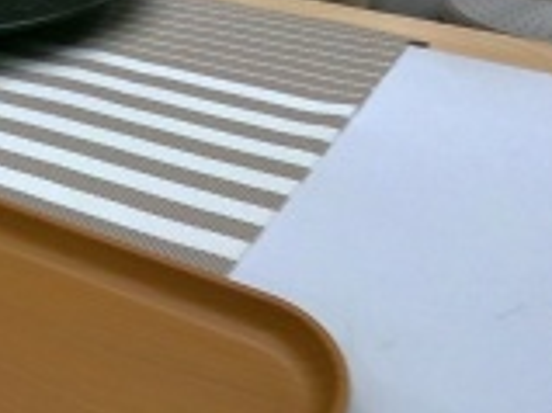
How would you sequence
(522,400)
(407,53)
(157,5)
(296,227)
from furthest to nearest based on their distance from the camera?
(157,5), (407,53), (296,227), (522,400)

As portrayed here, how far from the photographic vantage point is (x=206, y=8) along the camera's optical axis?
0.440 m

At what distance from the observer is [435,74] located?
385mm

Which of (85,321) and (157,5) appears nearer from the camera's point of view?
(85,321)

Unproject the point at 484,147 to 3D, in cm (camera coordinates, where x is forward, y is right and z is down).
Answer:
(33.1, 8.5, -2.4)

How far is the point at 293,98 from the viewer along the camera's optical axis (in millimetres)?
356

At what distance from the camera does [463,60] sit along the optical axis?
1.319 ft

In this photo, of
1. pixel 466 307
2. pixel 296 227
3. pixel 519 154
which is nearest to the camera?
pixel 466 307

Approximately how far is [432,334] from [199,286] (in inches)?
2.81

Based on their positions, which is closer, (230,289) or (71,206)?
(230,289)

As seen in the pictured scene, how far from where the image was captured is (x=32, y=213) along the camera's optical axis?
0.802 ft

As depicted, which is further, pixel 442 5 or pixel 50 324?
pixel 442 5

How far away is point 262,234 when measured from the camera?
26.8 cm

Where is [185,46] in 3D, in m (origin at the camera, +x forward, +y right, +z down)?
(0.399, -0.048, -0.082)

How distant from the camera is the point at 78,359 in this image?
20.6 centimetres

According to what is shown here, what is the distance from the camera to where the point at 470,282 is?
0.837 feet

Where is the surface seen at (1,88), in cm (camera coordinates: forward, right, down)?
(34.8, -12.9, -5.6)

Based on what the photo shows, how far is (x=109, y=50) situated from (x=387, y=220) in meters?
0.185

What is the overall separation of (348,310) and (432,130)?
0.417 ft

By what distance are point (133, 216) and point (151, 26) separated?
178 millimetres

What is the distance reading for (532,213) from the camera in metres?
0.291

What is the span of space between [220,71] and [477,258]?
0.549ft

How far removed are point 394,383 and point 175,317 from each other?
0.066m
